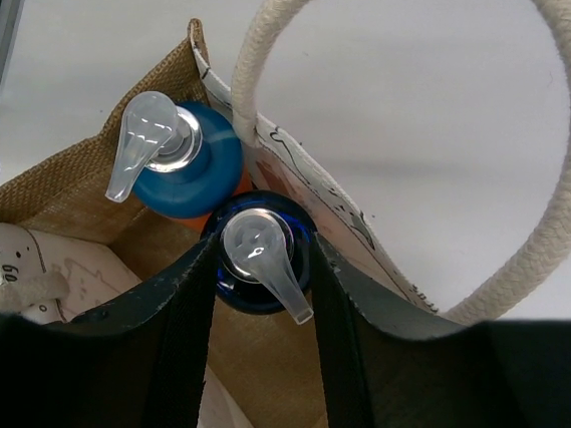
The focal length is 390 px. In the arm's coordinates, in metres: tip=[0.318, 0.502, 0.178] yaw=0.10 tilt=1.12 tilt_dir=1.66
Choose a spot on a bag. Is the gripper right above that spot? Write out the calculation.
Bag: at (264, 357)
Going straight down, the gripper lands at: (262, 244)
Gap right in the picture ~ 0.004 m
Gap up in the picture ~ -0.065 m
Picture right, in the arm's axes = (cos(yaw), sin(yaw)) = (cos(0.10), sin(0.10)) = (0.995, 0.100)
Picture up, in the arm's axes = (-sin(yaw), cos(yaw)) = (-0.100, 0.995)
Move = gap right * picture right + gap up * picture up = 0.004 * (0.995, 0.100) + (-0.065) * (-0.100, 0.995) = (0.010, -0.064) m
Goal = tip + move = (0.318, 0.502) + (0.010, -0.064) = (0.328, 0.438) m
Length of the move = sqrt(0.010**2 + (-0.064)**2) = 0.065 m
Lined up (within 0.02 m)? 0.065 >= 0.02, so no
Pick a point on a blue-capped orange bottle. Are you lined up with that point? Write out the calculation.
Blue-capped orange bottle: at (179, 154)
Going straight down, the gripper lands at: (262, 244)
Gap right in the picture ~ -0.033 m
Gap up in the picture ~ 0.034 m
Picture right, in the arm's axes = (cos(yaw), sin(yaw)) = (cos(0.10), sin(0.10)) = (0.995, 0.100)
Picture up, in the arm's axes = (-sin(yaw), cos(yaw)) = (-0.100, 0.995)
Move = gap right * picture right + gap up * picture up = -0.033 * (0.995, 0.100) + 0.034 * (-0.100, 0.995) = (-0.036, 0.031) m
Goal = tip + move = (0.318, 0.502) + (-0.036, 0.031) = (0.282, 0.533) m
Length of the move = sqrt((-0.036)**2 + 0.031**2) = 0.048 m
Lined up (within 0.02 m)? 0.048 >= 0.02, so no
